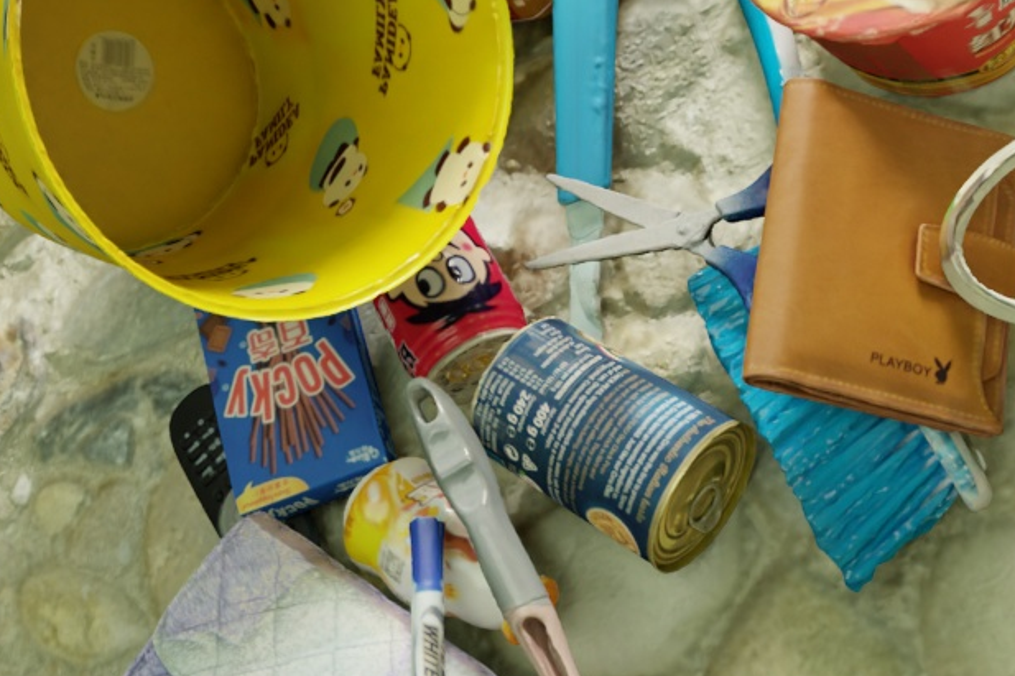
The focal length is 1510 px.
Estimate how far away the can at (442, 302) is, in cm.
76.0
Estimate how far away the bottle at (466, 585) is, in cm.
72.3
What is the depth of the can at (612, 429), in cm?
68.7
